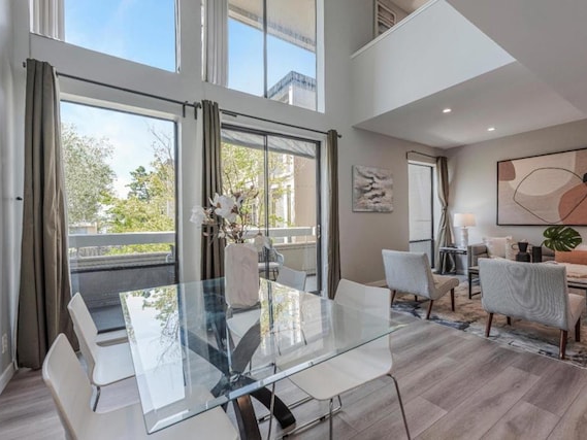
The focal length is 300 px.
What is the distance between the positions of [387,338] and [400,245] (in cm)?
419

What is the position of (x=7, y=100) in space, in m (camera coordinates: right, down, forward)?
(-2.31, -0.97, 2.45)

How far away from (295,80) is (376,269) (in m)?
3.39

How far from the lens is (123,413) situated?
1255mm

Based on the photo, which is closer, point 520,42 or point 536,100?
point 520,42

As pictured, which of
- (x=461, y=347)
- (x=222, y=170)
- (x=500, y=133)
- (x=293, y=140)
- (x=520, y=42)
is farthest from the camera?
(x=500, y=133)

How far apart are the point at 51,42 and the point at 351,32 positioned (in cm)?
407

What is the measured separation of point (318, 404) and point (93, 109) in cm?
336

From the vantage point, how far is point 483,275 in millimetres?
2928

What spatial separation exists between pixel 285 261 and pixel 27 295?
280cm

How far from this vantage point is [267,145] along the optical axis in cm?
417

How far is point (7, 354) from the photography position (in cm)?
233

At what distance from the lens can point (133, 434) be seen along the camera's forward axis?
1.14 m

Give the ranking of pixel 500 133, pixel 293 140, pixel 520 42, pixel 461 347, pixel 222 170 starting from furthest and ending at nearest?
1. pixel 500 133
2. pixel 293 140
3. pixel 222 170
4. pixel 461 347
5. pixel 520 42

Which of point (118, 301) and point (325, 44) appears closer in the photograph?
point (118, 301)

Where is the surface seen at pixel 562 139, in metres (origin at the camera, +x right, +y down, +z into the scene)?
(4.44, -1.32, 4.78)

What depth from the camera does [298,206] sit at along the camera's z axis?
14.8 feet

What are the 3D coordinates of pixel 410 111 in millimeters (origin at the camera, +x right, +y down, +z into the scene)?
(1651, -1527, 4143)

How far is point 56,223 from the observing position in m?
2.57

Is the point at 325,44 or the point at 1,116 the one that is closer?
the point at 1,116

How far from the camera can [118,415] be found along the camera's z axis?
4.07 feet

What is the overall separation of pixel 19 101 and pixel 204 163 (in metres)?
1.60

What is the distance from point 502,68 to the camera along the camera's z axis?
294cm
